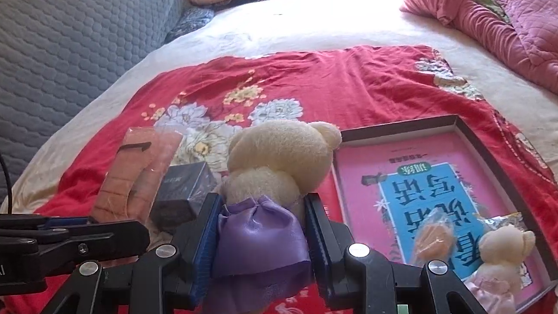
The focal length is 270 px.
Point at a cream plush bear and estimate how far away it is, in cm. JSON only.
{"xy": [279, 155], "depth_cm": 12.1}
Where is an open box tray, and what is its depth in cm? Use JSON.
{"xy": [460, 123], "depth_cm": 33.5}
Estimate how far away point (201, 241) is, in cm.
8.4
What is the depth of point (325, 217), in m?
0.096
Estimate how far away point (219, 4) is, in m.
1.807
